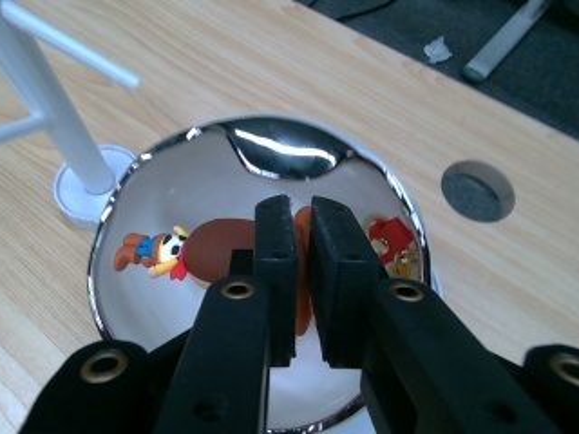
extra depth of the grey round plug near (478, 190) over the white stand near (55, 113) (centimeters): 9.8
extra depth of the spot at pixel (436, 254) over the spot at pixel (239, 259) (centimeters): 16.3
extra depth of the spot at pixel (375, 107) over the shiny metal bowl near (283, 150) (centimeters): 16.4
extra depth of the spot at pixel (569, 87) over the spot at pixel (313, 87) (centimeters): 91.4
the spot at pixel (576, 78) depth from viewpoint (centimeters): 124.6
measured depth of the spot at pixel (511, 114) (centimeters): 31.0
